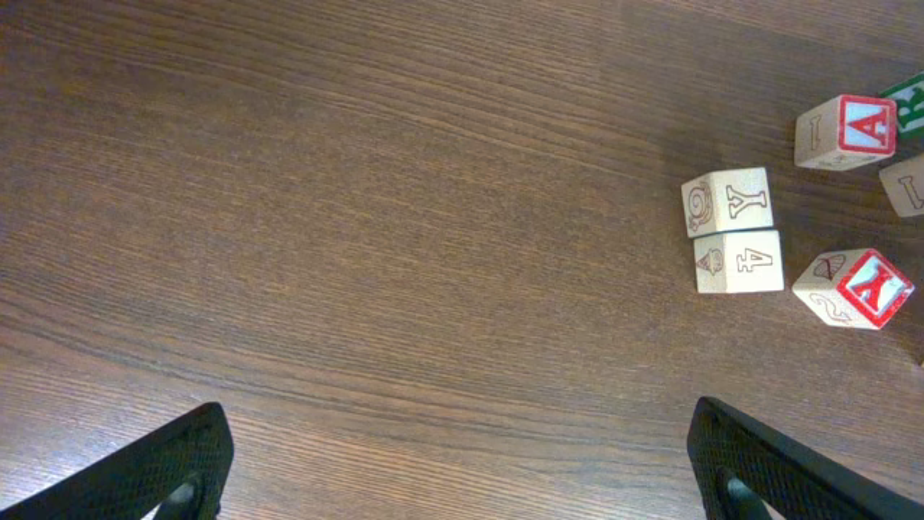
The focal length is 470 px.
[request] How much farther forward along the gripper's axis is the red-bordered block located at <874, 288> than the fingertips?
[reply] about 5.2 in
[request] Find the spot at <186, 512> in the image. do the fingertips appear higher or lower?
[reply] higher
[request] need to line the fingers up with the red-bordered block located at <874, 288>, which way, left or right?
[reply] right
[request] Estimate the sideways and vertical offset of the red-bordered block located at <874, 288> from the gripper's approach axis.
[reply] 8.1 in to the right; 1.7 in down
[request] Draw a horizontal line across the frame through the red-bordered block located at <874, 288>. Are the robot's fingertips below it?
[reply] yes
